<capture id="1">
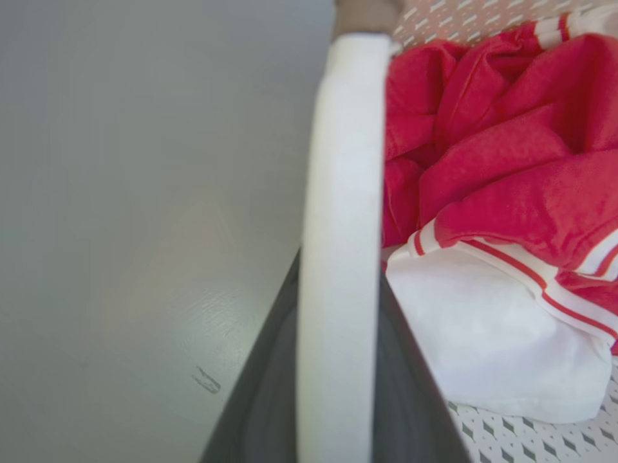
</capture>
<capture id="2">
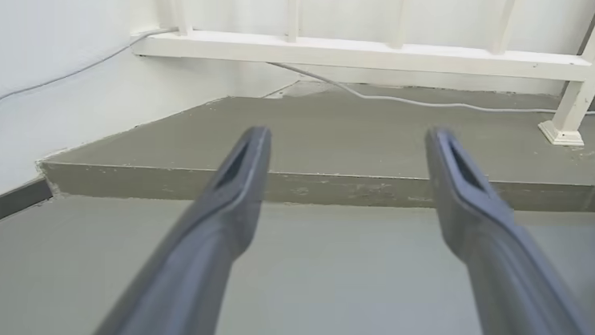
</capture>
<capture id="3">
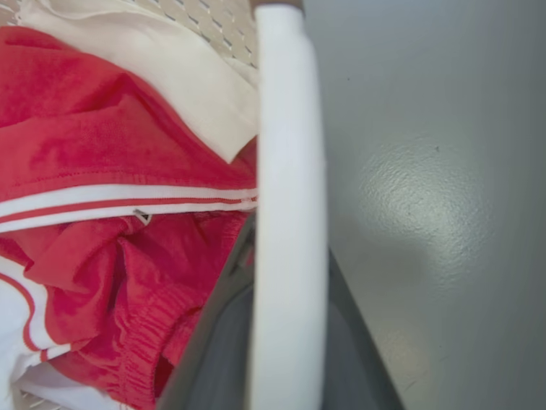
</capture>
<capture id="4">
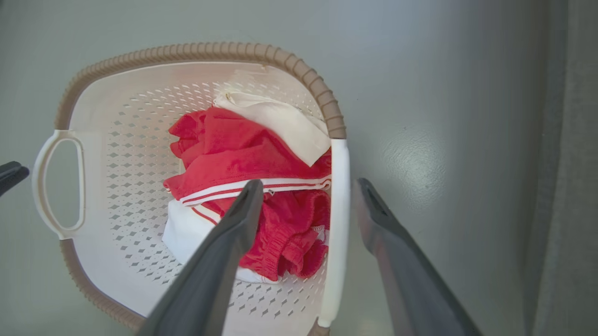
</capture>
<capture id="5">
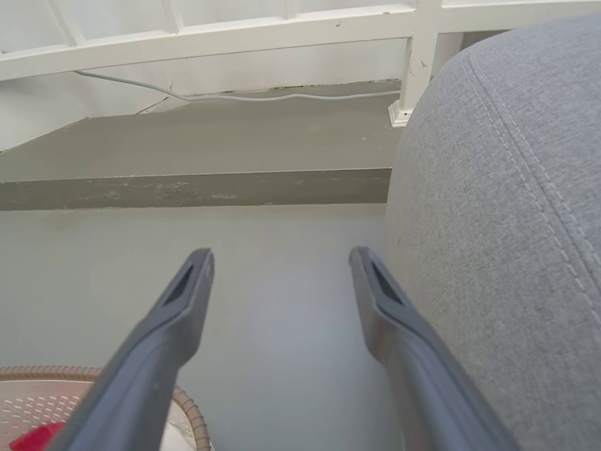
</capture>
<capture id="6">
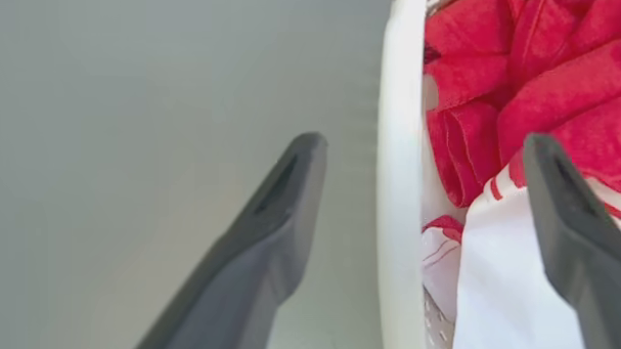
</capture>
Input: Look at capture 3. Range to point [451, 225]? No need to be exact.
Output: 7 inches
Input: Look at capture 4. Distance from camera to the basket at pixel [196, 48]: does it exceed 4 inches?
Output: yes
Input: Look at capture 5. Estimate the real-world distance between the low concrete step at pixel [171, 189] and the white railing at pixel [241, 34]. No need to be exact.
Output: 11 inches
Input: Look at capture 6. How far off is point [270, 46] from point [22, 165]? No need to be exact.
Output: 5 inches
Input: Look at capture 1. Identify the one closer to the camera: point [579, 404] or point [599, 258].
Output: point [599, 258]
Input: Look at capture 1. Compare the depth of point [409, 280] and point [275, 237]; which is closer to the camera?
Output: point [409, 280]
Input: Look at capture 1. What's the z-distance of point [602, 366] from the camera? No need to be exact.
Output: 5 inches
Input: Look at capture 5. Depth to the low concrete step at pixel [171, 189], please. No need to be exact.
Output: 24 inches
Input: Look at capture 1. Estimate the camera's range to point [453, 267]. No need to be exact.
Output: 6 inches
